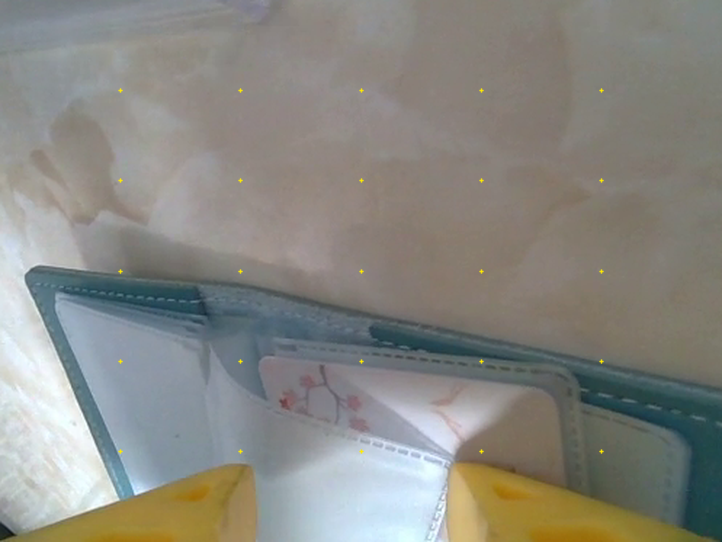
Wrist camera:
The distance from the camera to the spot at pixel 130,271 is 14.1 cm.
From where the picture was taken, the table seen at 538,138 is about 6.9 cm away.
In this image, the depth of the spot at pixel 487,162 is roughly 7.4 cm.
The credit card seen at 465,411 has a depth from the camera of 8.7 cm.
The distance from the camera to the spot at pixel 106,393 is 13.7 cm.
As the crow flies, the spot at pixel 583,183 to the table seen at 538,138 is 0.8 cm.
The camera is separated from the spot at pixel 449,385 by 8.7 cm.
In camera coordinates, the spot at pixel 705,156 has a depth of 6.0 cm.
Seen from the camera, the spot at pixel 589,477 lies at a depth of 8.4 cm.
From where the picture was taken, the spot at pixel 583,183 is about 6.8 cm away.
